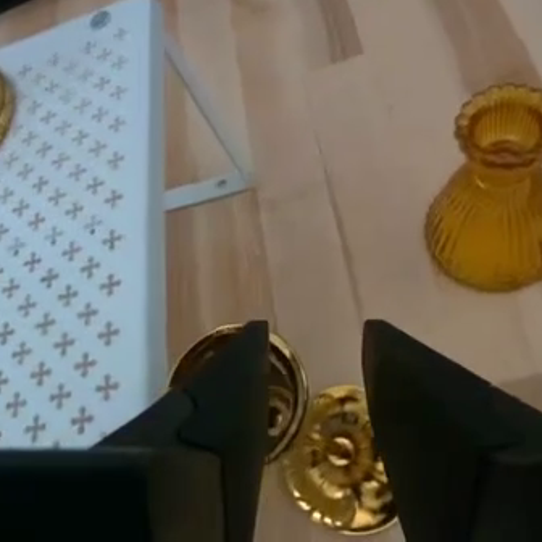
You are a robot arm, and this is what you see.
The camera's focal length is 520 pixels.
jaw tip to the ribbed amber holder located at (499, 220) distance (m)	0.173
fingertips to the brass holder located at (334, 471) along approach axis (m)	0.110
pre-approach fingertip alignment for the brass holder located at (334, 471) (m; positive means right and up)	0.021, -0.133
